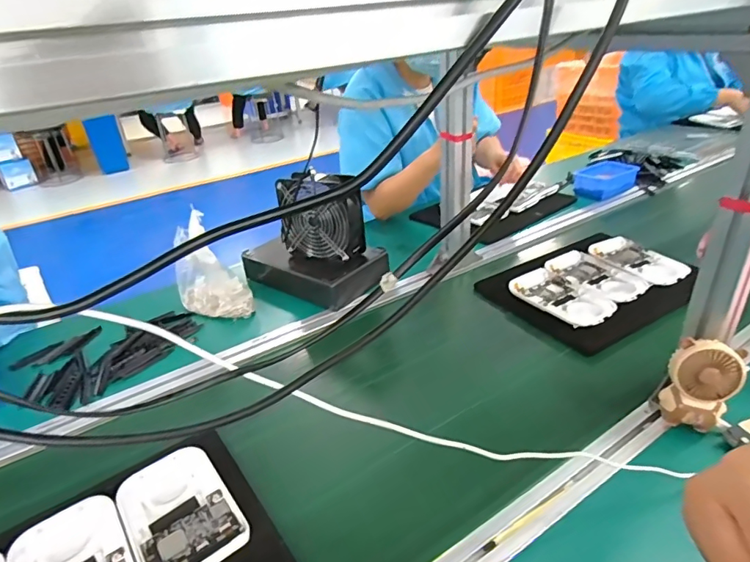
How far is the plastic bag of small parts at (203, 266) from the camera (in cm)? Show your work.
Edge pixels: (179, 226), (239, 318)
Actual span ≈ 19.2 cm
Span in pixels = √((239 - 179)² + (318 - 226)²) = 110 px
Focal length ≈ 480 px
Distance = focal length · actual span / span in pixels = 480 · 19.2 / 110 = 83.8 cm
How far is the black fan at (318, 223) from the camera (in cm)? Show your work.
Edge pixels: (280, 220), (363, 220)
Actual span ≈ 15.0 cm
Span in pixels = 363 - 280 = 83 px
Distance = focal length · actual span / span in pixels = 480 · 15.0 / 83 = 86.7 cm
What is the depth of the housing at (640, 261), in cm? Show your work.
Edge pixels: (596, 242), (681, 279)
Actual span ≈ 16.6 cm
Span in pixels = √((681 - 596)² + (279 - 242)²) = 93 px
Distance = focal length · actual span / span in pixels = 480 · 16.6 / 93 = 85.7 cm
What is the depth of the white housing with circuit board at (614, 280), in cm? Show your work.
Edge pixels: (555, 258), (640, 295)
Actual span ≈ 16.3 cm
Span in pixels = √((640 - 555)² + (295 - 258)²) = 93 px
Distance = focal length · actual span / span in pixels = 480 · 16.3 / 93 = 84.1 cm
